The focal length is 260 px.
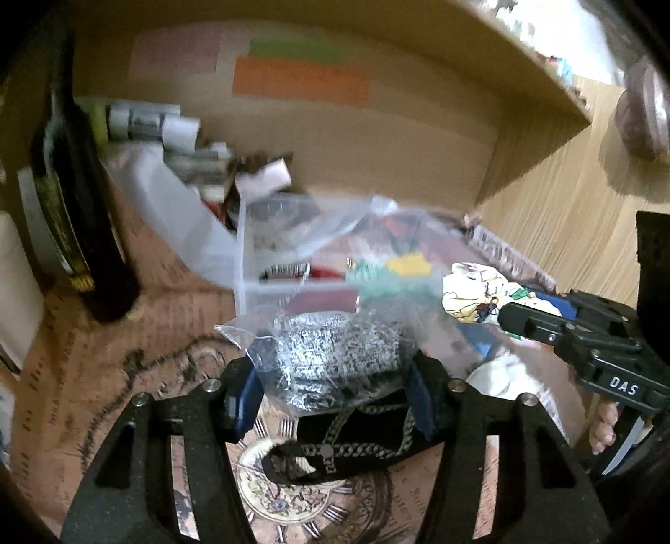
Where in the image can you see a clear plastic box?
[251,289]

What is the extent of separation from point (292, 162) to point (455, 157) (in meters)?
0.325

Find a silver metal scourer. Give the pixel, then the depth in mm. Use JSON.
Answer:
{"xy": [335, 347], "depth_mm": 95}

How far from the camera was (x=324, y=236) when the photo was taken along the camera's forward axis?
365 mm

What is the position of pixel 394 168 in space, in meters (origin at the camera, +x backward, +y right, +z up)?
(-0.435, 0.108, 0.185)

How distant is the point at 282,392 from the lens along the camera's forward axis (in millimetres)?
91

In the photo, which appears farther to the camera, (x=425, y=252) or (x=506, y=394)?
(x=425, y=252)

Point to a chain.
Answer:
[360,440]

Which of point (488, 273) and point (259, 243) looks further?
point (259, 243)

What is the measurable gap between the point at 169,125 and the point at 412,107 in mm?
376

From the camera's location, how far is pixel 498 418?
2.43 inches

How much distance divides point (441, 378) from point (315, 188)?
1.286ft

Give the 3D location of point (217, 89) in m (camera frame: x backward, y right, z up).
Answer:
(-0.276, -0.171, 0.263)

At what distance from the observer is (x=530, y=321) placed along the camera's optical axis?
0.394 ft

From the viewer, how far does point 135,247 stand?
0.203m

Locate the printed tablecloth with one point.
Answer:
[105, 377]

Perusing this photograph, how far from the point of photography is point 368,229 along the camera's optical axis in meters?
0.379

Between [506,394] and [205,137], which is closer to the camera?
[506,394]

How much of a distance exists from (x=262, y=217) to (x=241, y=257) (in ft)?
0.474

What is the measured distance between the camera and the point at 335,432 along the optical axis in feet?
0.432

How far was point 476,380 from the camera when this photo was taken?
162 millimetres
